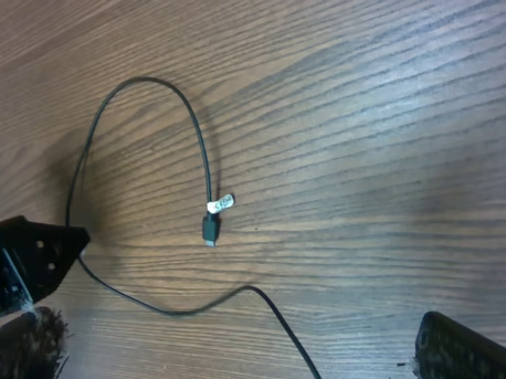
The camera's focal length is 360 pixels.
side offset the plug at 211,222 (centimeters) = left 2.9
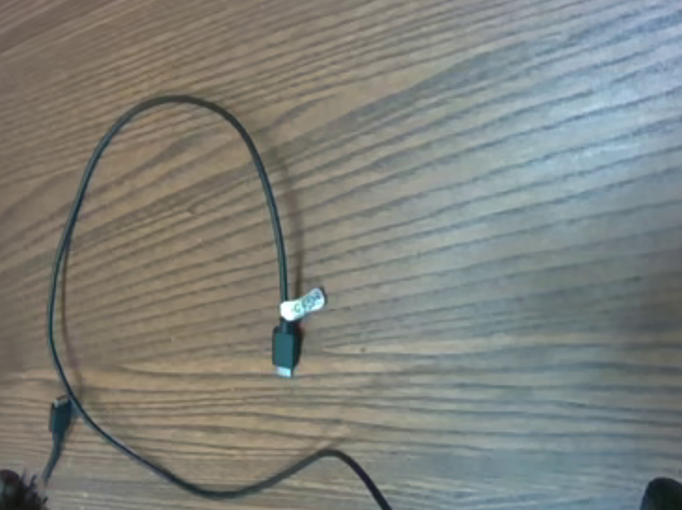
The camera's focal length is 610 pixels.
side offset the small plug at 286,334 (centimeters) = left 3.1
